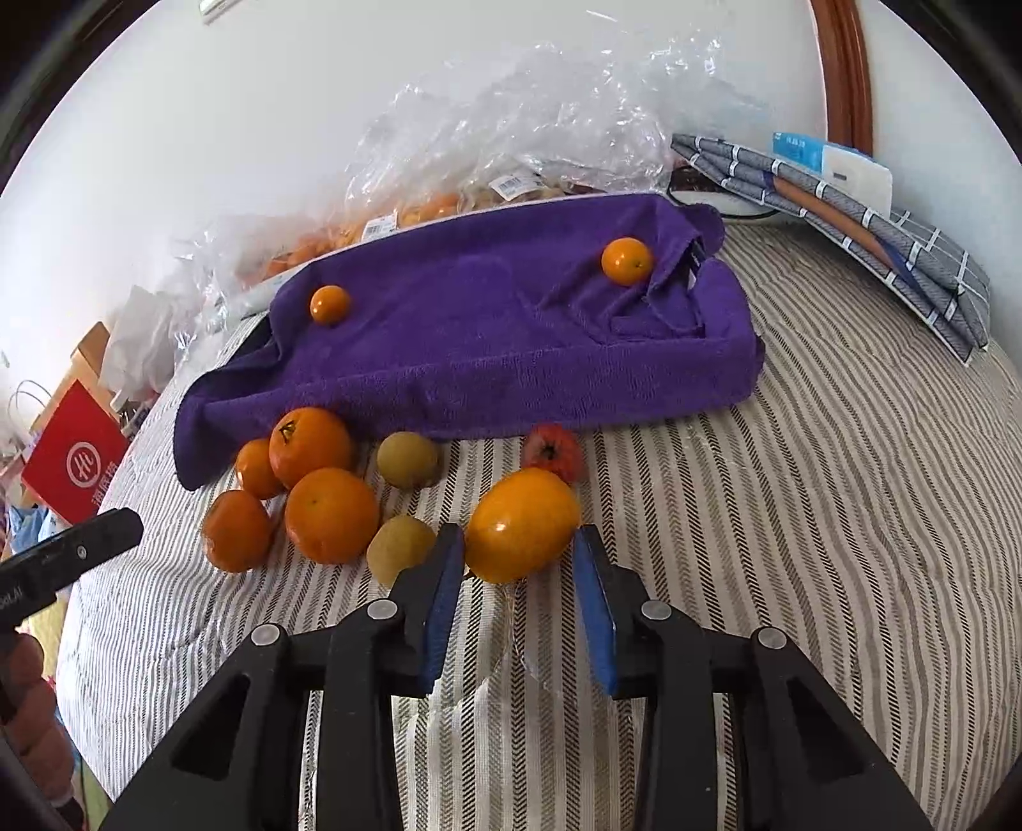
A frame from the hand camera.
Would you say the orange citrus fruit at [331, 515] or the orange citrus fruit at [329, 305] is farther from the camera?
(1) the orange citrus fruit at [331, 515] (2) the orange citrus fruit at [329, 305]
(2) the orange citrus fruit at [329, 305]
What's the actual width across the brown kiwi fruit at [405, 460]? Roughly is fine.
3 centimetres
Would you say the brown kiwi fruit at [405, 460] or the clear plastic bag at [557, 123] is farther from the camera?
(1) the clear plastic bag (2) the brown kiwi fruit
(1) the clear plastic bag
